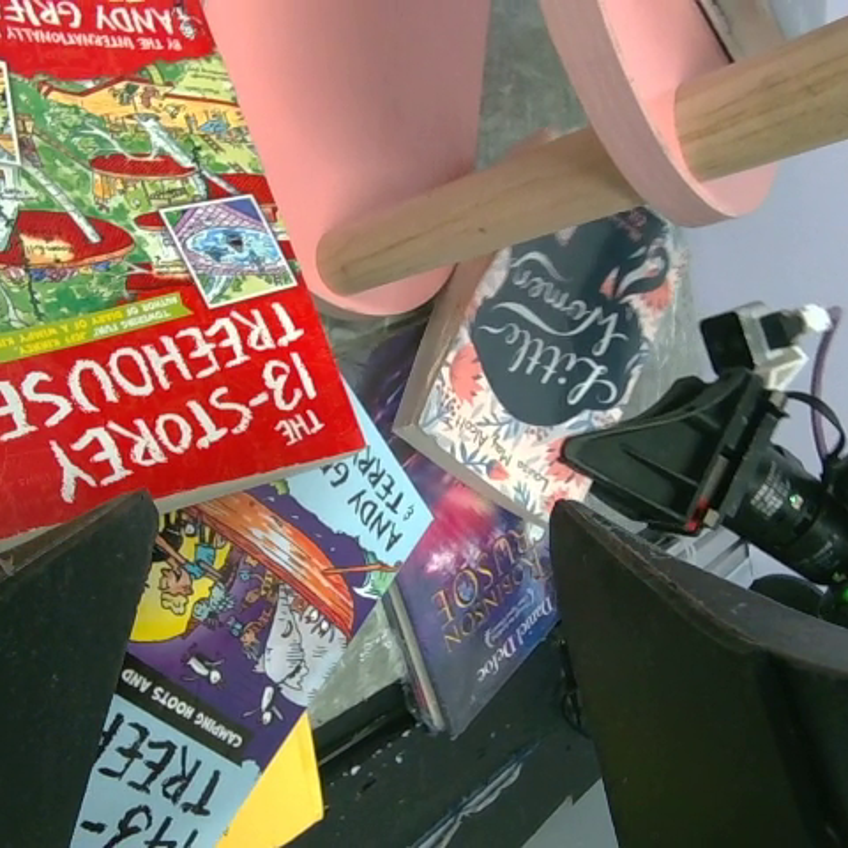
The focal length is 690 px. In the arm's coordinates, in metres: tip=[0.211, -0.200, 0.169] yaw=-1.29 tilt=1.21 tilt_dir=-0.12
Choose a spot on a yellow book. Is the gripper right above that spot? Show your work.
Yellow book: at (281, 808)
Going straight down, the gripper lands at: (182, 514)
Offset right in the picture ≈ 0.099 m
Offset up in the picture ≈ -0.122 m
Picture right, in the arm's axes = (cos(yaw), sin(yaw)) = (cos(-1.29), sin(-1.29)) = (0.277, -0.961)
Picture up, in the arm's axes = (-sin(yaw), cos(yaw)) = (0.961, 0.277)
Move = offset right × picture right + offset up × picture up = 0.099 × (0.277, -0.961) + (-0.122) × (0.961, 0.277) = (-0.090, -0.129) m
Goal = tip + move = (0.211, -0.200) + (-0.090, -0.129) = (0.121, -0.329) m
Distance to move = √((-0.090)² + (-0.129)²) = 0.157 m
Lined up (within 0.02 m)? 0.157 ≥ 0.02, so no
